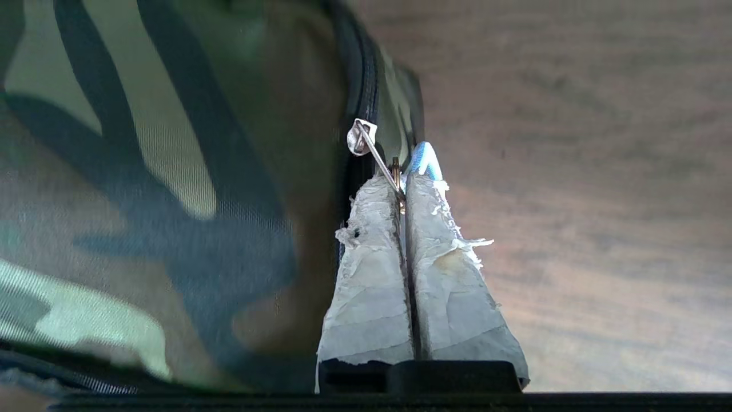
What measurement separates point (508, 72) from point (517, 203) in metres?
0.095

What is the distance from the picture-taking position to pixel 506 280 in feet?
0.957

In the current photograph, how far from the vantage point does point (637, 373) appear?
277 mm

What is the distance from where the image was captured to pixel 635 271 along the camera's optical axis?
0.263 m

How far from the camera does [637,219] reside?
0.255 m

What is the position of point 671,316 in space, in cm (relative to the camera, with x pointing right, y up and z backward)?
(21.7, -7.6, -26.2)

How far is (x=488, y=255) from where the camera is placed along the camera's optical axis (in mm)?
291

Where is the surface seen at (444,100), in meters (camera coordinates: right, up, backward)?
(0.057, 0.082, -0.276)

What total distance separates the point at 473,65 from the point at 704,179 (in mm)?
168

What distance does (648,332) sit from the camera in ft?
0.881

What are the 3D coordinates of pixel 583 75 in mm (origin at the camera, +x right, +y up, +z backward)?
(145, 91, -246)

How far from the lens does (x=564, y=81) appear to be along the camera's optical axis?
250 mm

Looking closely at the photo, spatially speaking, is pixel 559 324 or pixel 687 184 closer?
pixel 687 184

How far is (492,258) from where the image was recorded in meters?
0.291

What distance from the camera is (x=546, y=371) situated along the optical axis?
30.0 centimetres

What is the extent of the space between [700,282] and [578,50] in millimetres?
181

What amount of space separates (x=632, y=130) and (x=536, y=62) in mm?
78

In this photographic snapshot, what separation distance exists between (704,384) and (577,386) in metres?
0.082

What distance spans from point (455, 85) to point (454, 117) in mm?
23
